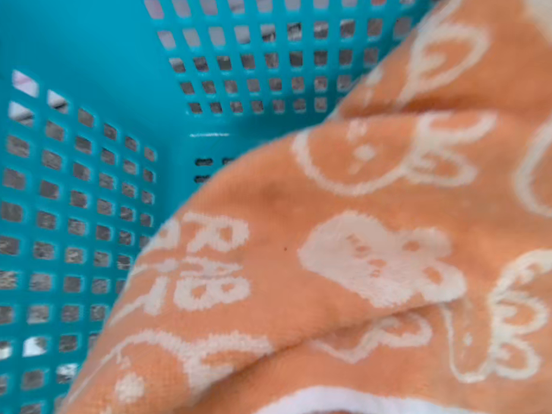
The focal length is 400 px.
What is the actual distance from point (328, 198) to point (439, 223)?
0.042m

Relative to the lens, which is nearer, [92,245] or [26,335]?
[26,335]

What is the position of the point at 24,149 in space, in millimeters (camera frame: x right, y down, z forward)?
(-88, -18, 144)

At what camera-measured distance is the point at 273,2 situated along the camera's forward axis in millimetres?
156

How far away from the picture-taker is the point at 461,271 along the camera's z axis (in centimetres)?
14.6

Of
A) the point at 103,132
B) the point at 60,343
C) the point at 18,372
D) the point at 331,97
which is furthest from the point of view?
the point at 331,97

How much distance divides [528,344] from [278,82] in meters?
0.148

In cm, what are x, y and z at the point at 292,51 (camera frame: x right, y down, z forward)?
(0.7, -6.1, 17.6)

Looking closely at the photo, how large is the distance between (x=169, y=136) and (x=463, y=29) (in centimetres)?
14.2

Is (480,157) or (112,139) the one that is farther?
(112,139)

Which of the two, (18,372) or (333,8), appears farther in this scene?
(333,8)

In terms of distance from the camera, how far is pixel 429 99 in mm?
139

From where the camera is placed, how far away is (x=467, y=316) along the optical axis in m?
0.145

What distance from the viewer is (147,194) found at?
20.3cm

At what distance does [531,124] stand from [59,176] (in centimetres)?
16.5

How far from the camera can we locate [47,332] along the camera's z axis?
0.141 meters

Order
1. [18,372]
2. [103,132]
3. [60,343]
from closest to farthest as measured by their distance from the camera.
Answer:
[18,372]
[60,343]
[103,132]

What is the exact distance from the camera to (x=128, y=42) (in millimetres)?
168

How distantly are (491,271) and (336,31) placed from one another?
107 millimetres

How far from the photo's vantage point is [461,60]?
5.23 inches

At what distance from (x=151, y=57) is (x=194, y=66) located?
1.8 cm

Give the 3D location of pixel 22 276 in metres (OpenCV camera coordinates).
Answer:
(-0.085, 0.022, 0.134)

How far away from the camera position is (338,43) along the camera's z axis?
0.172 meters
